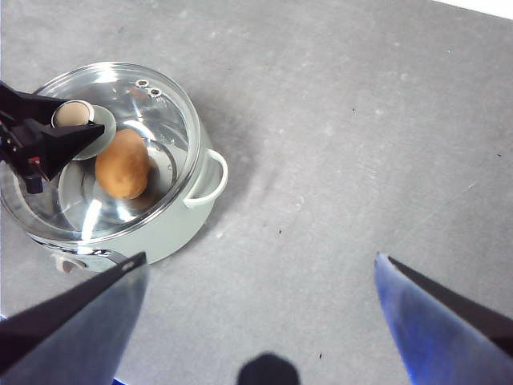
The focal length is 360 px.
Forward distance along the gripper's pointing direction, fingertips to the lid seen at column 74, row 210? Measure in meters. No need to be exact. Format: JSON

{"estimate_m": 0.33}

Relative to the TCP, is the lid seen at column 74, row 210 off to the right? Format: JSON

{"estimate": false}

